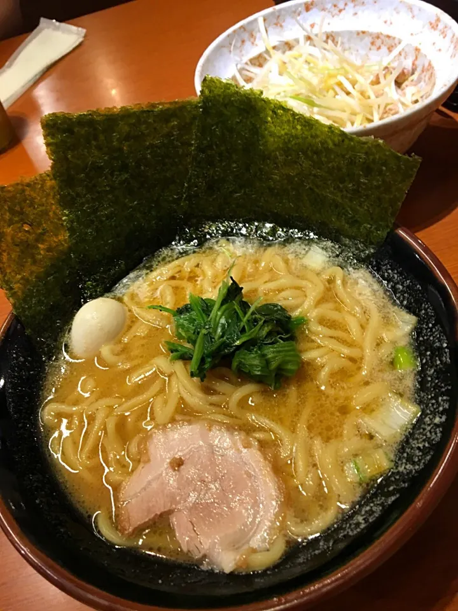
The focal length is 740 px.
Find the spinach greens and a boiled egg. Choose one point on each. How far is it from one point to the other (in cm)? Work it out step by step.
Spinach greens: pixel (236, 335), depth ≈ 33.2 cm
Boiled egg: pixel (97, 326), depth ≈ 36.3 cm
Offset across the image ≈ 6.8 cm
Depth offset = 36.3 − 33.2 = 3.1 cm
Distance = √(offset across the image² + depth offset²) = √(6.8² + 3.1²) = 7.5 cm
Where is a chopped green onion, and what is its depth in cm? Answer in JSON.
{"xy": [390, 417], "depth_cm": 31.5}
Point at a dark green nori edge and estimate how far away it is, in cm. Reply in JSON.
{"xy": [290, 168], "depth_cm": 36.0}
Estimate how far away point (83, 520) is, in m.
0.309
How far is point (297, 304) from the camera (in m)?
0.365
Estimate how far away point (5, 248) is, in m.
0.350
